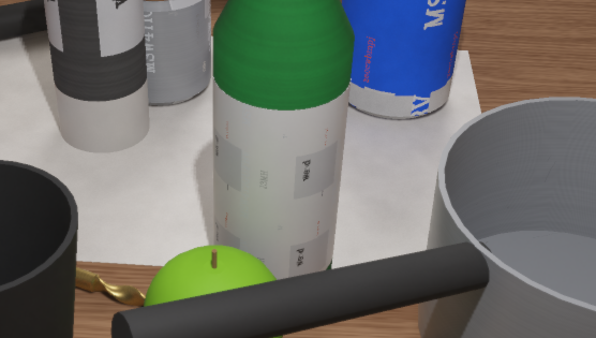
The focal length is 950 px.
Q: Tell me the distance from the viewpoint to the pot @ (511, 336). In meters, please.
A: roughly 0.426m
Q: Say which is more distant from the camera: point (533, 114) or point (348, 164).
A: point (348, 164)
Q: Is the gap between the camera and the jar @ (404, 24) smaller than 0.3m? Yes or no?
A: no
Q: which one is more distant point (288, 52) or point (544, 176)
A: point (544, 176)
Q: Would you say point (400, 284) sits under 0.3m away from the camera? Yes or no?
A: no
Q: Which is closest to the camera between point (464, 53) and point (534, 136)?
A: point (534, 136)
